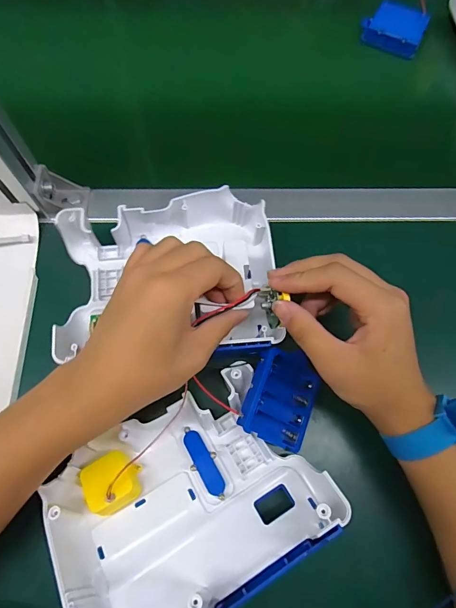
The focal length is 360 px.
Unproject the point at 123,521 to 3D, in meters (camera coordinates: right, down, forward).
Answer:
(-0.080, 0.166, 0.269)

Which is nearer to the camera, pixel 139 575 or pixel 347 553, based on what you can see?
pixel 139 575

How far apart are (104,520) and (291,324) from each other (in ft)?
0.675

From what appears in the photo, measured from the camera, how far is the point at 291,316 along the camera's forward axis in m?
0.258

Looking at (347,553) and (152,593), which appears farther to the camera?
(347,553)

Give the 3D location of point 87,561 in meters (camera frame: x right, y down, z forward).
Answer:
(-0.103, 0.189, 0.258)

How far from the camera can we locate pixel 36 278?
35.4 cm

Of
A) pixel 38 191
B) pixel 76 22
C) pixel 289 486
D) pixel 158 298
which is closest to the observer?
pixel 158 298

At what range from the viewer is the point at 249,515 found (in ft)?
0.886

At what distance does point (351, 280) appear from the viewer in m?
0.243

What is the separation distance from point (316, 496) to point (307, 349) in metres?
0.116

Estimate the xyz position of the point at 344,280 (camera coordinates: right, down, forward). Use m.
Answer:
(0.078, -0.015, 0.245)

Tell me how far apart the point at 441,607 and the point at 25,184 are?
0.489 meters

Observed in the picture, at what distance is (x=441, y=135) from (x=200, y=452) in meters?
0.551

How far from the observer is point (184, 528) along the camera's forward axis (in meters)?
0.268

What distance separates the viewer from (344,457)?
30.4cm

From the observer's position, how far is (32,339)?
0.336 meters

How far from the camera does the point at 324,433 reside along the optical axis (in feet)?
1.029

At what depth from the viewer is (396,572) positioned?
28.3 cm

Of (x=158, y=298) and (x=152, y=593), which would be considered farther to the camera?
(x=152, y=593)

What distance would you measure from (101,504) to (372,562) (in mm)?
219

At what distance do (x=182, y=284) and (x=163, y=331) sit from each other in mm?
31

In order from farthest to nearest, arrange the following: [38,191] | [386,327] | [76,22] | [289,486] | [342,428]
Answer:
1. [76,22]
2. [38,191]
3. [342,428]
4. [289,486]
5. [386,327]
